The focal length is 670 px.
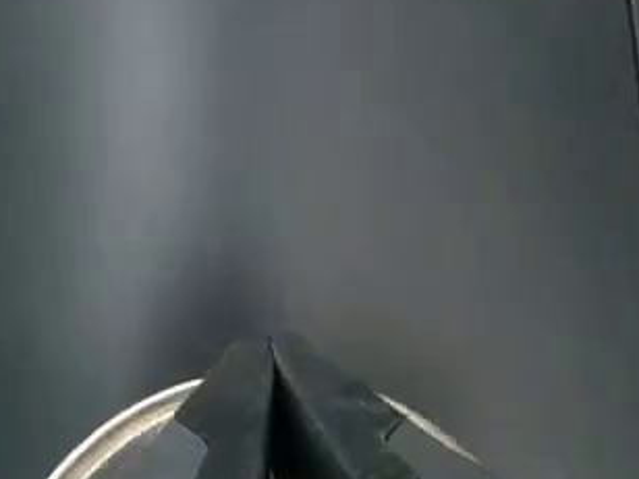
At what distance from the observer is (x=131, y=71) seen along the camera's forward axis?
0.157 metres

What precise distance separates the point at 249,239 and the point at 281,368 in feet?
0.233

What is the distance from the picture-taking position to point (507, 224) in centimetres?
16.9

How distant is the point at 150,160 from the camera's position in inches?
6.07

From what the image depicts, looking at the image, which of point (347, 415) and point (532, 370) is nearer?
point (347, 415)

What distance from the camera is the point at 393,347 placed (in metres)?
0.161

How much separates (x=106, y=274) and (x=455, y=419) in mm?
87

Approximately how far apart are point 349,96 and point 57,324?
0.088 m

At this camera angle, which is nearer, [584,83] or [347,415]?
[347,415]

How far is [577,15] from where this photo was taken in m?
0.179

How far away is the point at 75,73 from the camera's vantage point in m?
0.154

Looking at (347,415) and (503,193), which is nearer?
(347,415)

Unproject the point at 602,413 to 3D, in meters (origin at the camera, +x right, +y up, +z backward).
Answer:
(0.065, -0.041, -0.169)

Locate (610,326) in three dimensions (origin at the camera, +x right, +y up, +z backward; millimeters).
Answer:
(68, -21, -172)

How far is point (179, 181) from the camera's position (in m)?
0.155

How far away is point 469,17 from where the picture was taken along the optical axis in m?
0.174

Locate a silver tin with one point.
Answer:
[125, 442]

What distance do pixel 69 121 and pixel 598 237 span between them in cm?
12.9
